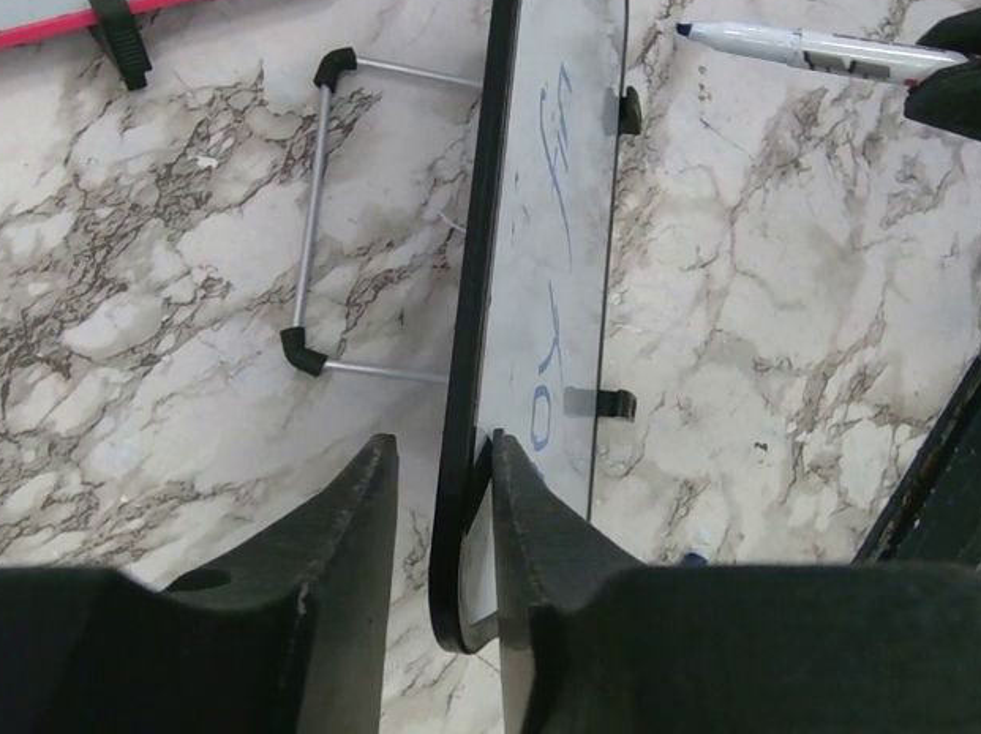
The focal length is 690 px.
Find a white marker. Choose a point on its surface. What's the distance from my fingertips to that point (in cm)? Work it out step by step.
Where the fingertips would meet: at (444, 449), depth ≈ 14.9 cm
White marker: at (868, 59), depth ≈ 18.3 cm
Forward = object depth − fingertip depth = 18.3 − 14.9 = 3.4 cm
Right of the fingertips ≈ 11.3 cm
Down from the fingertips ≈ -10.1 cm
Distance = √(forward² + right² + down²) = √(3.4² + 11.3² + (-10.1)²) = 15.5 cm
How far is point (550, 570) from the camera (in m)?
0.075
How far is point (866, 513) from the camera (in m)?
0.414
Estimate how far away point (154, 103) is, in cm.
30.4
